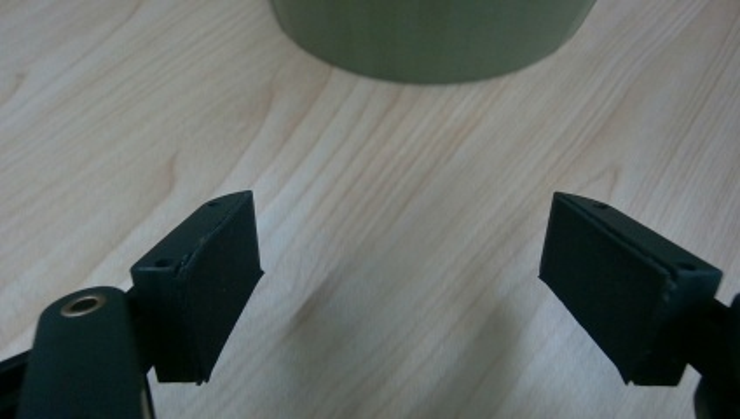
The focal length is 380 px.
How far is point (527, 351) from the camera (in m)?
0.110
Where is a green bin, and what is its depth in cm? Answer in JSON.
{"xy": [431, 39], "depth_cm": 14.0}
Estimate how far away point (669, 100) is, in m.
0.152
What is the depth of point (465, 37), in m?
0.139
